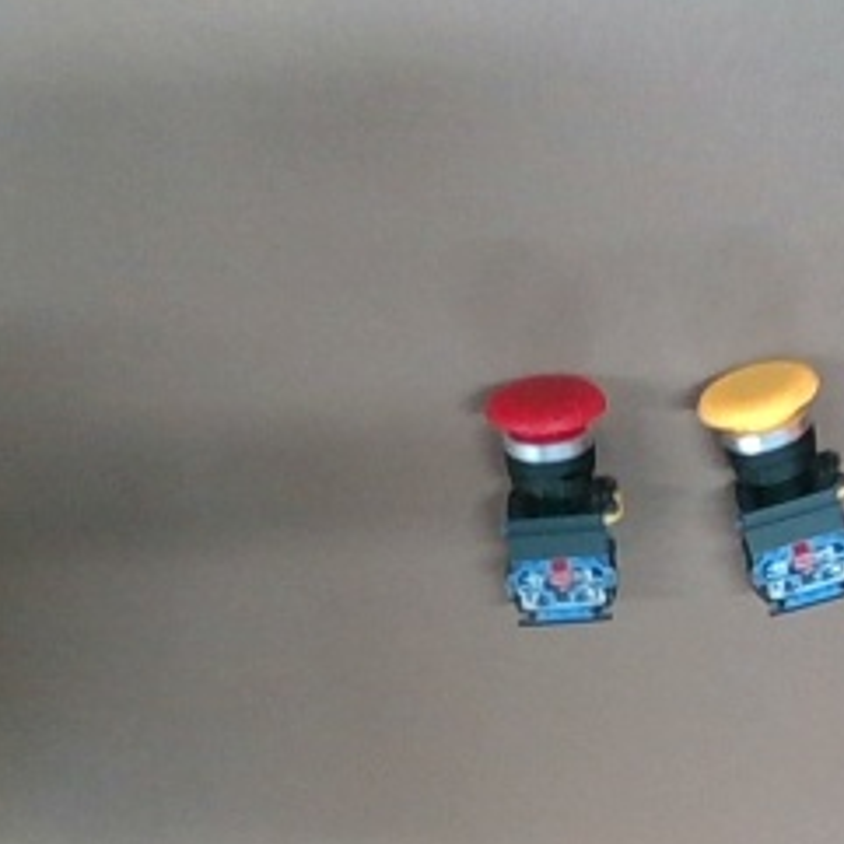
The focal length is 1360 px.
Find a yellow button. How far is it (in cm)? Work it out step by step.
Pixel: (754, 393)
Edge pixels: (702, 397), (814, 397)
Apparent size = 814 − 702 = 112 px
Real size ≈ 3.4 cm
Depth = focal length × real size ÷ apparent size = 1360 × 3.4 ÷ 112 = 41.3 cm
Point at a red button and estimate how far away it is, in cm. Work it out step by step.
Pixel: (544, 407)
Edge pixels: (488, 409), (604, 409)
Apparent size = 604 − 488 = 116 px
Real size ≈ 3.7 cm
Depth = focal length × real size ÷ apparent size = 1360 × 3.7 ÷ 116 = 43.4 cm
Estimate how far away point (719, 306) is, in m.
0.429
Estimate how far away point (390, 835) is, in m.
0.518
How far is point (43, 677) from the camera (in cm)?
48.9
